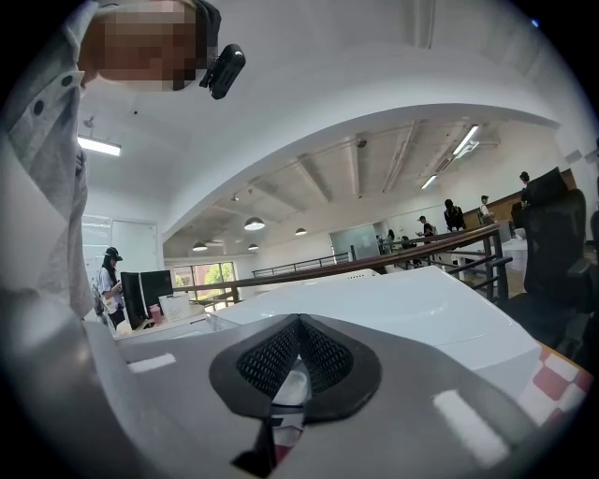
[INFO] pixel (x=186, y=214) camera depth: 6 feet
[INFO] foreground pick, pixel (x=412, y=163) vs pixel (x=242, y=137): pixel (x=242, y=137)
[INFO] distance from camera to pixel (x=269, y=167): 5 feet
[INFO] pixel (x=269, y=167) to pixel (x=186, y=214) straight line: 5 feet
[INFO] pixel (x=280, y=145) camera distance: 4 feet
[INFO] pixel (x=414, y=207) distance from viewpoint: 15 feet
